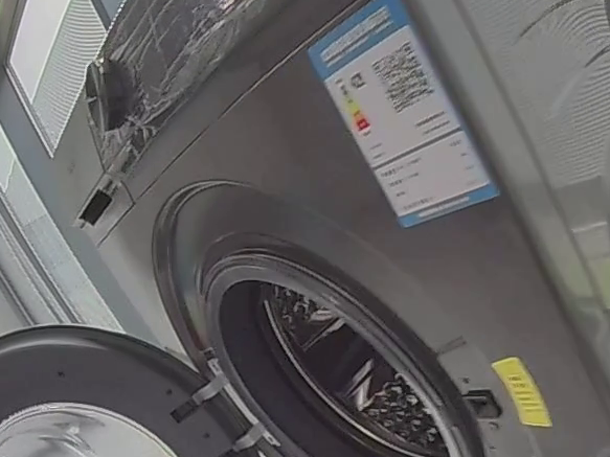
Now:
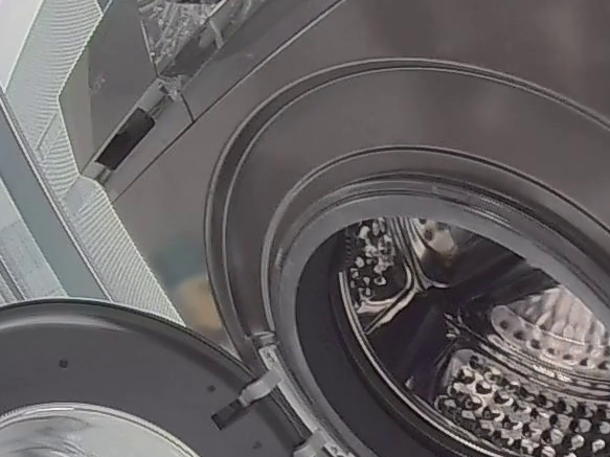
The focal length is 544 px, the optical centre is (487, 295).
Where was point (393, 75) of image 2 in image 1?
[236, 190]
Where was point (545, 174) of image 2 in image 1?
[334, 259]
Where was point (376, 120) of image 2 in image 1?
[236, 215]
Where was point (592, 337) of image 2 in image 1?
hidden
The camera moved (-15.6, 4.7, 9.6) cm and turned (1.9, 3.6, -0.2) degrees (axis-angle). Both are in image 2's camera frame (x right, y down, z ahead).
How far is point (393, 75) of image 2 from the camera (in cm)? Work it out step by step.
Same point in image 1: (236, 190)
Lens distortion: too large to triangulate
Estimated depth ~ 26.0 cm
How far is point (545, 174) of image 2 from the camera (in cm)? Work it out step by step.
Same point in image 1: (334, 259)
Lens distortion: small
Without the rotation = (334, 259) rotated by (-1.9, -3.6, 0.2) degrees = (297, 276)
Disparity in x = 297 - 545 = -248 px
Pixels from centre = 297 - 487 = -190 px
Depth = (focal length * move right - pixels from centre * move ahead) / disparity = (544 * (-15.6) - (-190) * 9.6) / (-248) = (-8486.4 - (-1824)) / (-248) = -6662.4 / (-248) = 26.9 cm
